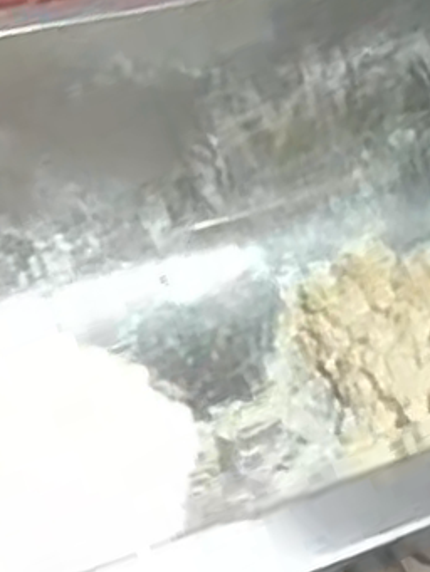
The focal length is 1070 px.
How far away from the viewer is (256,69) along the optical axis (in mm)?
1241

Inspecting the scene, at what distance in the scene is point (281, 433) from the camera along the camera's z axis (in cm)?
121.3

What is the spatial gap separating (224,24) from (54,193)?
0.897ft

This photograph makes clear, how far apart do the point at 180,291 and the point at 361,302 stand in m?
0.222

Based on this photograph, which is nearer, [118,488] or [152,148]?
[118,488]

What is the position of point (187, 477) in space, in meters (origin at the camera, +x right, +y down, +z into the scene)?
(-0.029, 0.204, 1.141)

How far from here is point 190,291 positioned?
1.307 metres

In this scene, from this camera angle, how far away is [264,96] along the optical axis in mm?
1259

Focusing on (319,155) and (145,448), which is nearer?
(145,448)

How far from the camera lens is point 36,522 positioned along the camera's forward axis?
3.457 ft

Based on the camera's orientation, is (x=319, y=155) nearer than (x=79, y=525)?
No

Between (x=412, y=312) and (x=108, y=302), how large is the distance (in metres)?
0.370

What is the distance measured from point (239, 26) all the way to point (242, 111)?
0.103m

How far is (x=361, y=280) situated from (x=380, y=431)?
0.208 metres

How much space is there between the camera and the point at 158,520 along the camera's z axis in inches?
43.45

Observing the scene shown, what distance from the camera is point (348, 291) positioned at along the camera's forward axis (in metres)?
1.311

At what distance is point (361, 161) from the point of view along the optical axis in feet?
4.447

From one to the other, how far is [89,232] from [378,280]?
0.360 meters

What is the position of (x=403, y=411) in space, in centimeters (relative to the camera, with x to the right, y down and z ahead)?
(21.2, 14.1, 119.5)

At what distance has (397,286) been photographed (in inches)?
51.61

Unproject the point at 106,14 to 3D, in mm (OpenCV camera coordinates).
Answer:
(-120, -303, 1180)
